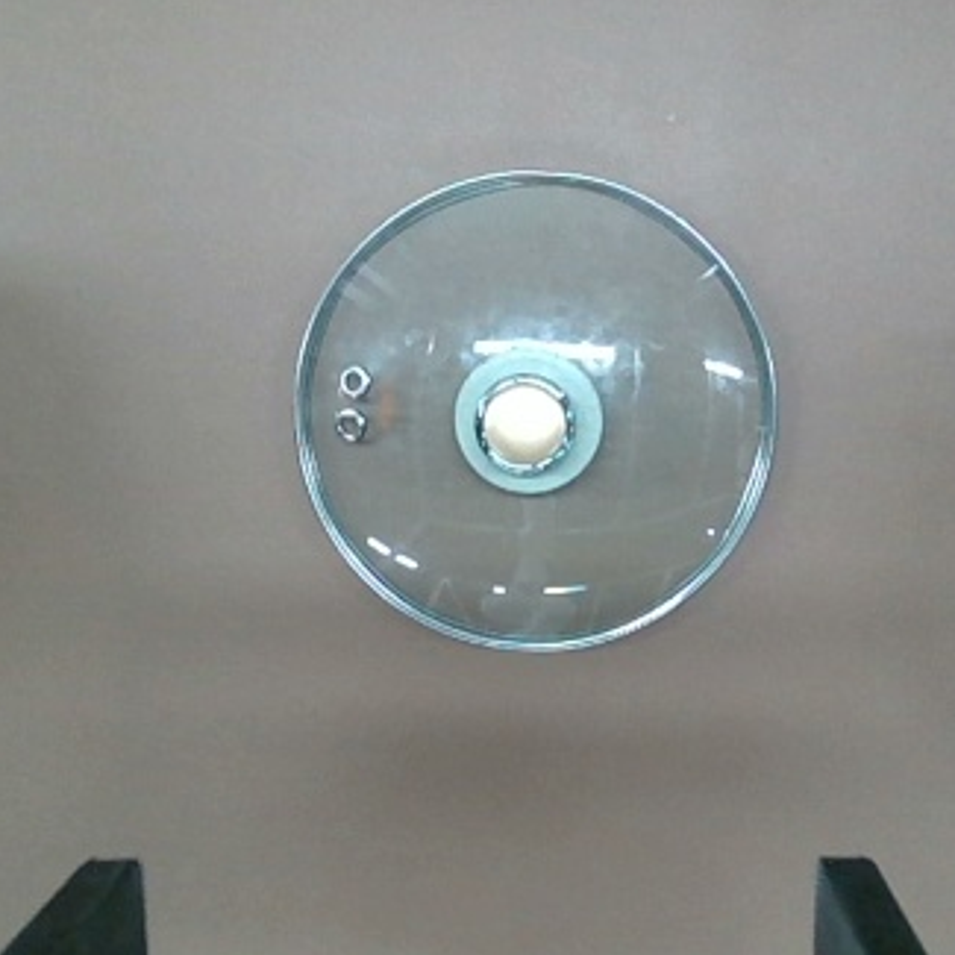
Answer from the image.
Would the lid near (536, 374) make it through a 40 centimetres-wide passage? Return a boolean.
true

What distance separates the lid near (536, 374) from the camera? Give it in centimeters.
54.3 centimetres, roughly.

